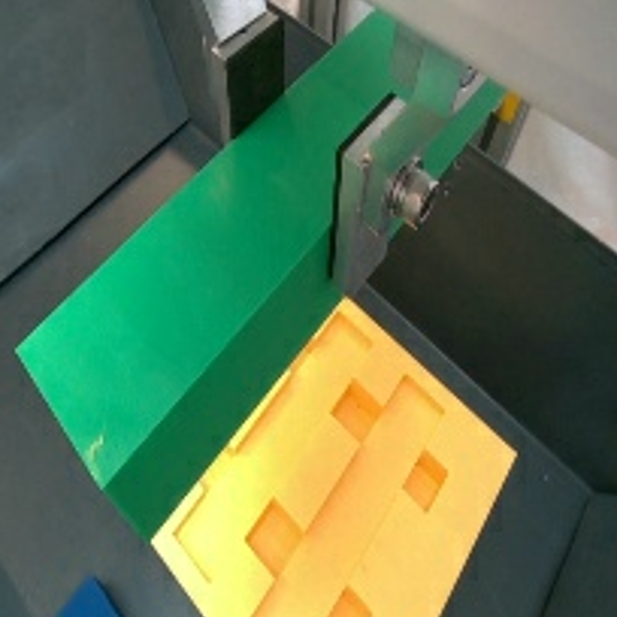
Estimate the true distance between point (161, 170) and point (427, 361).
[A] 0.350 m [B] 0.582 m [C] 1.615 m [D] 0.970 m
A
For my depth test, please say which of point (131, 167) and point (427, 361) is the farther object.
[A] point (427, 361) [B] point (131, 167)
B
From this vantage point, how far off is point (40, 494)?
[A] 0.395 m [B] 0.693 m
A
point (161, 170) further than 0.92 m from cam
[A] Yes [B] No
B
